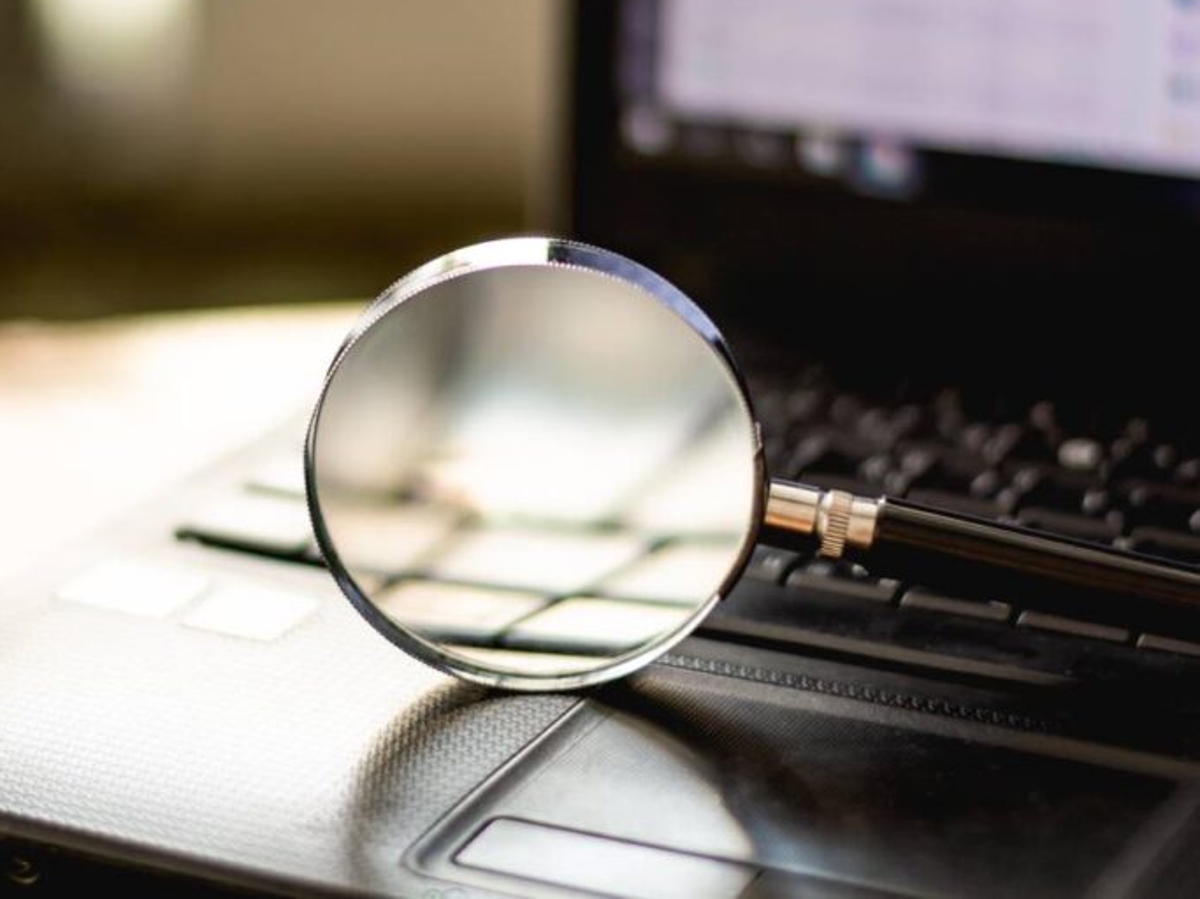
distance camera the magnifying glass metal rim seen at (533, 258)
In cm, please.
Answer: 38.8 cm.
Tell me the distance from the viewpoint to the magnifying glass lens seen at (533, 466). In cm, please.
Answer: 40.6 cm.
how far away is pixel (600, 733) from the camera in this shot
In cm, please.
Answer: 38.1 cm.
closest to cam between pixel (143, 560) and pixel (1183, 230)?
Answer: Pixel (143, 560).
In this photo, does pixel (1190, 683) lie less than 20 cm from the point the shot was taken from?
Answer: No.
